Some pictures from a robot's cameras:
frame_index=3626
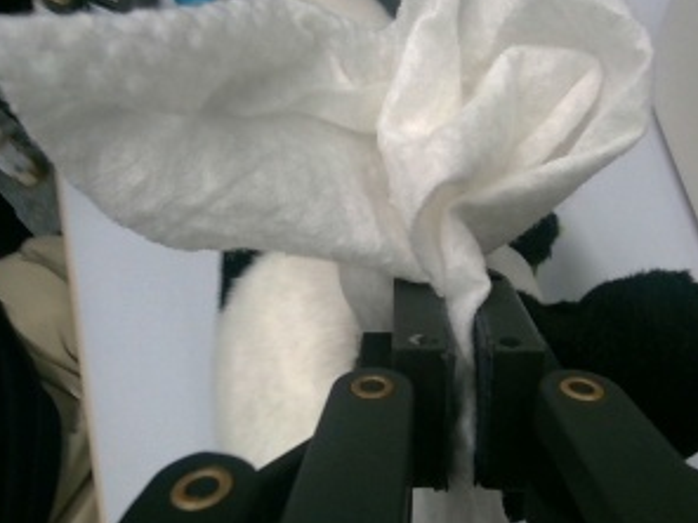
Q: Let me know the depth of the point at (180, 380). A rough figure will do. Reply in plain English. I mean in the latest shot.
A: Relative to the camera, the point at (180, 380) sits at a depth of 28 centimetres.
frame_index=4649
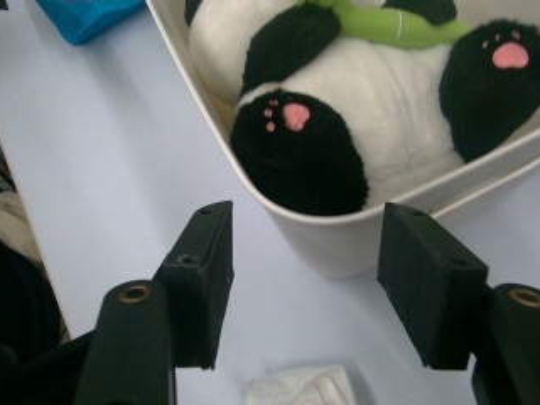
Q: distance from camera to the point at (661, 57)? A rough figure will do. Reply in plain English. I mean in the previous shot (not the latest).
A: Measured from the camera, the point at (661, 57) is 27 centimetres away.
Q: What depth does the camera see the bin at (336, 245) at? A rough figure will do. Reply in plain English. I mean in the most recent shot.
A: The depth of the bin at (336, 245) is 16 centimetres.
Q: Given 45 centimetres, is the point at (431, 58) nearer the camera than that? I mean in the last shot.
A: Yes
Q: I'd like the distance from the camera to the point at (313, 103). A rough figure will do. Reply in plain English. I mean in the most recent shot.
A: The photo places the point at (313, 103) at a depth of 15 centimetres.
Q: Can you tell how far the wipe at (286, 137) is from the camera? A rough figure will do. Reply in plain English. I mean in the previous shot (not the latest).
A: The wipe at (286, 137) has a depth from the camera of 9 centimetres.
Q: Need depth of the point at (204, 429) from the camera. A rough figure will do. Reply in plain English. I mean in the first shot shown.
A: The point at (204, 429) lies at roughly 26 centimetres from the camera.
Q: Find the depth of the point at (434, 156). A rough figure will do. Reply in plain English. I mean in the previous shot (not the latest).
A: The camera sees the point at (434, 156) at a depth of 9 centimetres.
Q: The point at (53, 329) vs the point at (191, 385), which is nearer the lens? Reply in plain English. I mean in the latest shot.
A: Looking at the point at (53, 329) and the point at (191, 385), the camera sits closer to the point at (191, 385).
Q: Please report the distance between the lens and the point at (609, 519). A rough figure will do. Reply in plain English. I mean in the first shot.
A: Relative to the camera, the point at (609, 519) sits at a depth of 5 centimetres.
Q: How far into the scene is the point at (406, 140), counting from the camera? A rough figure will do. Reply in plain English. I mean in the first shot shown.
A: From the lens, the point at (406, 140) is about 9 centimetres away.
